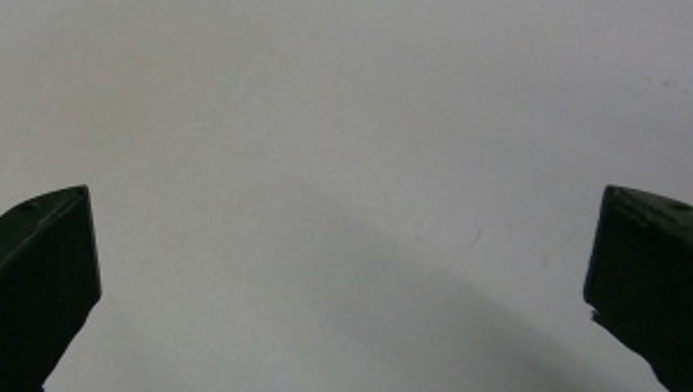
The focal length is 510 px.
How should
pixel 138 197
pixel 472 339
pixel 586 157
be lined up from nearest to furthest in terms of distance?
pixel 472 339
pixel 586 157
pixel 138 197

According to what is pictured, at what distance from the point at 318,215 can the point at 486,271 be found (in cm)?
5.4

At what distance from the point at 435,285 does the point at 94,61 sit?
0.199 metres

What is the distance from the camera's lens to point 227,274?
0.163 meters

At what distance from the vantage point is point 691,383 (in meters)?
0.080

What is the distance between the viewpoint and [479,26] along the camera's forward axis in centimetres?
20.4

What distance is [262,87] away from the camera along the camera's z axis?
0.678 ft

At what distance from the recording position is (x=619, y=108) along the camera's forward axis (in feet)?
0.564

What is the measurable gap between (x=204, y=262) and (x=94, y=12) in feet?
0.603

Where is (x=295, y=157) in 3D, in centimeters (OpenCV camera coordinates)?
(-1.9, -1.4, 18.4)

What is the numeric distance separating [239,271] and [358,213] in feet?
0.141

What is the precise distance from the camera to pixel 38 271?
0.070m

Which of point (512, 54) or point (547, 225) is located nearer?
point (547, 225)

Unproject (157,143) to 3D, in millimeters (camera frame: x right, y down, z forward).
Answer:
(-78, -21, 200)

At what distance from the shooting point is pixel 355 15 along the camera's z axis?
0.724 feet

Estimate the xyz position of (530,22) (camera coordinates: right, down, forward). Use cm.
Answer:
(7.1, -6.7, 20.0)

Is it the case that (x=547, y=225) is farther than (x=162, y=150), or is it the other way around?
(x=162, y=150)

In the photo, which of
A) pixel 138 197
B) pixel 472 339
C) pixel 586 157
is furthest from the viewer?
pixel 138 197

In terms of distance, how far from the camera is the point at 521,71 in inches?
7.39

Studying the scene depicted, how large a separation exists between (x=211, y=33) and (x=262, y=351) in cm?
15.5

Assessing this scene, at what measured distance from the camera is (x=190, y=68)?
222 millimetres

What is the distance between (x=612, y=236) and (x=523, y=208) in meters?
0.071

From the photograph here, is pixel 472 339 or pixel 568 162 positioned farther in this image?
pixel 568 162
